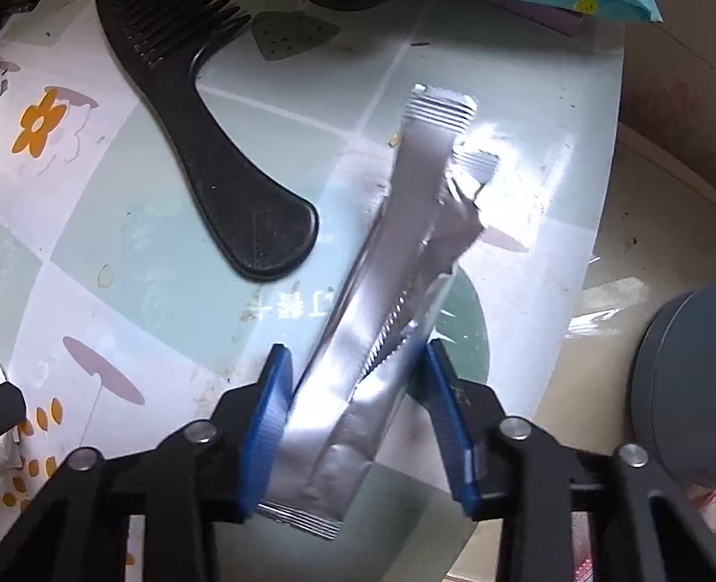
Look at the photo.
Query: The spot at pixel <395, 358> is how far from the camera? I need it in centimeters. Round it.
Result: It's 12 centimeters away.
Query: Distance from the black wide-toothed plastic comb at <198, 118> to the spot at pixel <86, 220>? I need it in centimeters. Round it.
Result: It's about 6 centimeters.
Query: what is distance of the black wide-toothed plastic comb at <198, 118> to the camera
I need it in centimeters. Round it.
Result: Estimated at 14 centimeters.
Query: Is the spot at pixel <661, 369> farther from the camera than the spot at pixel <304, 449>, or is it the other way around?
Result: I'd go with the spot at pixel <661, 369>.
